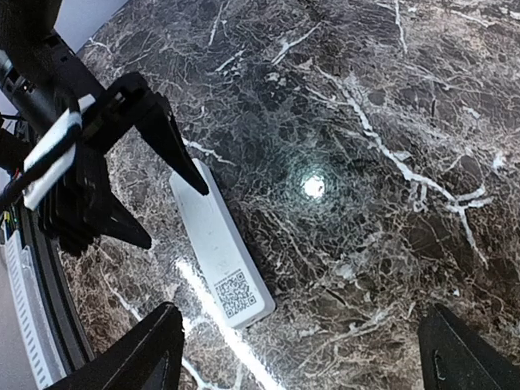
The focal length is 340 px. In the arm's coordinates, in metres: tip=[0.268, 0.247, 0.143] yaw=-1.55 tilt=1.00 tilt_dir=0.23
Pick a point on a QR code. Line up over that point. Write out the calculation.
QR code: pixel (234, 290)
Going straight down, the gripper lands at: (368, 325)
Gap right in the image: about -0.088 m
Gap up in the image: about 0.026 m
Image right, in the arm's axes = (cos(yaw), sin(yaw)) = (cos(-1.55), sin(-1.55)) = (0.021, -1.000)
Image up, in the arm's axes = (-sin(yaw), cos(yaw)) = (1.000, 0.021)
Move = gap right * image right + gap up * image up = -0.088 * (0.021, -1.000) + 0.026 * (1.000, 0.021) = (0.024, 0.089) m
Target = tip + move = (0.268, 0.247) + (0.024, 0.089) = (0.292, 0.336) m
Length of the move = sqrt(0.024^2 + 0.089^2) = 0.092 m
Already lined up (within 0.02 m)? 0.092 >= 0.02, so no
